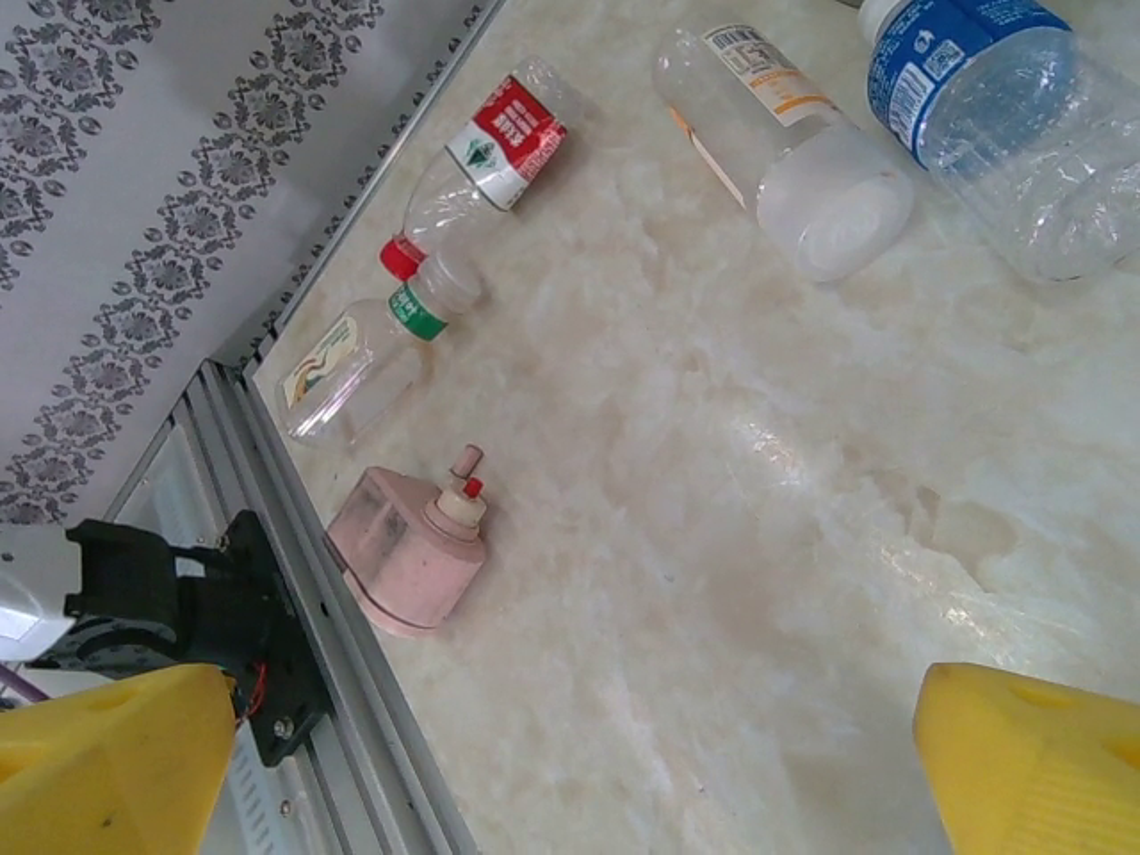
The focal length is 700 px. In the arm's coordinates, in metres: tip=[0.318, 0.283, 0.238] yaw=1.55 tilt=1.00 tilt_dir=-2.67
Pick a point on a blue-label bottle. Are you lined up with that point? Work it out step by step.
Blue-label bottle: pixel (980, 107)
Where the gripper would land, going straight down: (923, 707)
Offset right in the picture ≈ 0.068 m
Offset up in the picture ≈ 0.203 m
Picture right, in the arm's axes = (cos(yaw), sin(yaw)) = (cos(1.55), sin(1.55)) = (0.021, 1.000)
Picture up, in the arm's axes = (-sin(yaw), cos(yaw)) = (-1.000, 0.021)
Move = offset right × picture right + offset up × picture up = 0.068 × (0.021, 1.000) + 0.203 × (-1.000, 0.021) = (-0.202, 0.072) m
New position = tip + move = (0.318, 0.283) + (-0.202, 0.072) = (0.116, 0.355) m
Length of the move = √((-0.202)² + 0.072²) = 0.214 m
Lined up (within 0.02 m)? 0.214 ≥ 0.02, so no
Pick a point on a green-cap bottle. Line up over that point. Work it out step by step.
Green-cap bottle: pixel (366, 348)
Where the gripper would land, going straight down: (923, 707)
Offset right in the picture ≈ -0.285 m
Offset up in the picture ≈ 0.221 m
Picture right, in the arm's axes = (cos(yaw), sin(yaw)) = (cos(1.55), sin(1.55)) = (0.021, 1.000)
Picture up, in the arm's axes = (-sin(yaw), cos(yaw)) = (-1.000, 0.021)
Move = offset right × picture right + offset up × picture up = -0.285 × (0.021, 1.000) + 0.221 × (-1.000, 0.021) = (-0.227, -0.280) m
New position = tip + move = (0.318, 0.283) + (-0.227, -0.280) = (0.091, 0.003) m
Length of the move = √((-0.227)² + (-0.280)²) = 0.360 m
Lined up before the move (within 0.02 m)? 0.360 ≥ 0.02, so no
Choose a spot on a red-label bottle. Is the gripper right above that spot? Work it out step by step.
Red-label bottle: pixel (499, 143)
Where the gripper would land, going straight down: (923, 707)
Offset right in the picture ≈ -0.182 m
Offset up in the picture ≈ 0.340 m
Picture right, in the arm's axes = (cos(yaw), sin(yaw)) = (cos(1.55), sin(1.55)) = (0.021, 1.000)
Picture up, in the arm's axes = (-sin(yaw), cos(yaw)) = (-1.000, 0.021)
Move = offset right × picture right + offset up × picture up = -0.182 × (0.021, 1.000) + 0.340 × (-1.000, 0.021) = (-0.344, -0.175) m
New position = tip + move = (0.318, 0.283) + (-0.344, -0.175) = (-0.026, 0.108) m
Length of the move = √((-0.344)² + (-0.175)²) = 0.386 m
Lined up (within 0.02 m)? 0.386 ≥ 0.02, so no
